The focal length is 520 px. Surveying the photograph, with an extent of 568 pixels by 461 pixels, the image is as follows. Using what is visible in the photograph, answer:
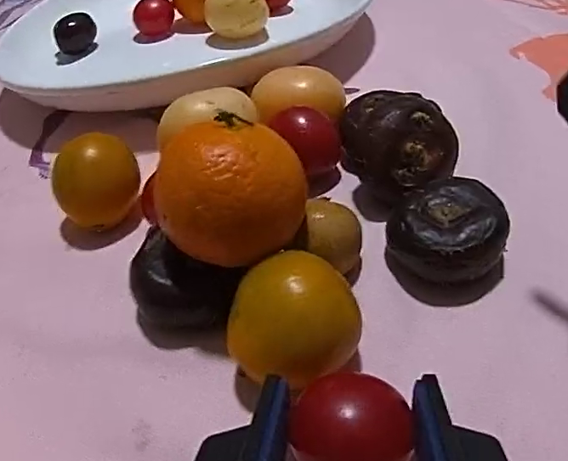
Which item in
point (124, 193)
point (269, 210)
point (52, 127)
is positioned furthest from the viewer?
point (52, 127)

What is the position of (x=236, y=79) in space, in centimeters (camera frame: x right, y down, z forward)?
(-2.4, -7.3, 24.5)

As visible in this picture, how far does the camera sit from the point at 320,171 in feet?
0.675

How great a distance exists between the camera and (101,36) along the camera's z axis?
0.351 metres

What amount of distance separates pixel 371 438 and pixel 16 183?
215 millimetres

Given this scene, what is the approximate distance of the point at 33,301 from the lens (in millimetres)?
180

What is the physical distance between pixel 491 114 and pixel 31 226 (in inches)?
8.92

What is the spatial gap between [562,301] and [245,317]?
0.346 feet

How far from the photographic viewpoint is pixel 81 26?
315 millimetres

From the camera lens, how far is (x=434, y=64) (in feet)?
0.951

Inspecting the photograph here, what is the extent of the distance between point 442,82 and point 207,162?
18.4 cm

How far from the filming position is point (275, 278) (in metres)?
0.133

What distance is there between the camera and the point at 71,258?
196 millimetres

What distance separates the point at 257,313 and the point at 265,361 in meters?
0.012

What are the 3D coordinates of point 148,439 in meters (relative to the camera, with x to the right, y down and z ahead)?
(-0.040, 0.058, 0.137)

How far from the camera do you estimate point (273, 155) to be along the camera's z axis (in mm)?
142

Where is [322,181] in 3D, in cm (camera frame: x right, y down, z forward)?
(1.6, -2.0, 21.5)

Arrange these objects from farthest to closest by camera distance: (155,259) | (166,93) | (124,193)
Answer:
1. (166,93)
2. (124,193)
3. (155,259)

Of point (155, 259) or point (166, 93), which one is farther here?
point (166, 93)

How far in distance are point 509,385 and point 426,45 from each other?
0.240 meters

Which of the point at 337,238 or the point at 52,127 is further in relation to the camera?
the point at 52,127

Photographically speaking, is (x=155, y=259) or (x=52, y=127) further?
(x=52, y=127)

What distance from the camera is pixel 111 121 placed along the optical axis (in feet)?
0.883
